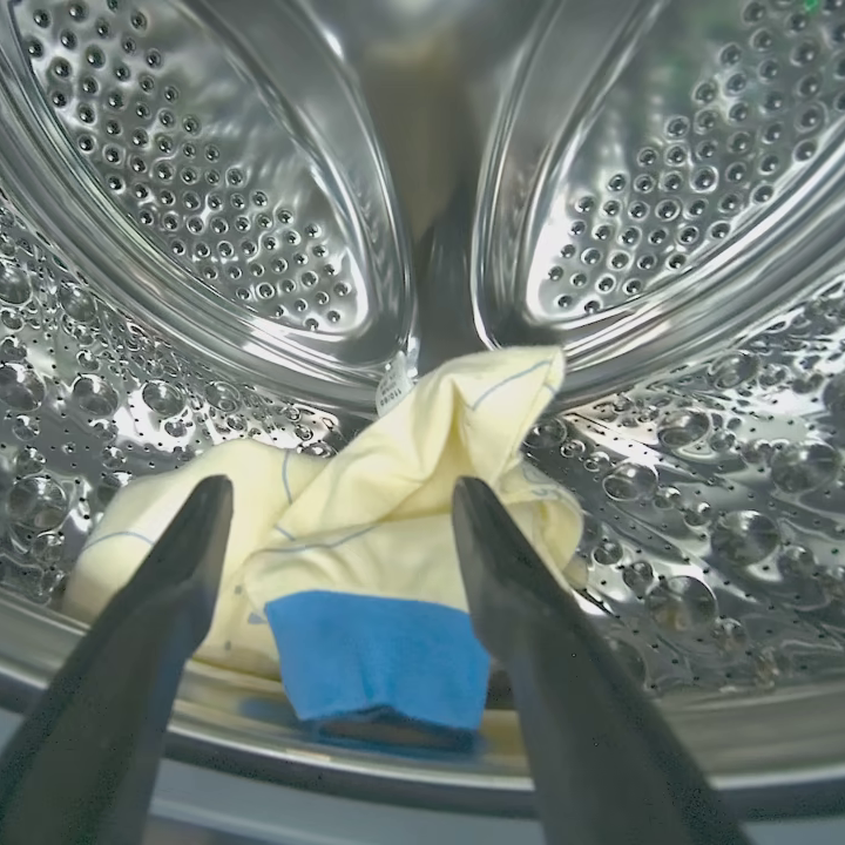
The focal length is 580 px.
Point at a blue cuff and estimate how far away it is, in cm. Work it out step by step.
Pixel: (386, 655)
Endpoints: (372, 716), (379, 597)
Span in the image = √((379 − 372)² + (716 − 597)²) = 119 px
Actual span ≈ 3.0 cm
Distance from the camera = focal length × actual span / span in the image = 580 × 3.0 / 119 = 14.6 cm
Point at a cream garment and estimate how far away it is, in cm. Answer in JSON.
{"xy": [345, 518], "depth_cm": 16.8}
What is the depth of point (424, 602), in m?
0.156
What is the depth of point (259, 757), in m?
0.145
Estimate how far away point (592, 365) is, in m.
0.325
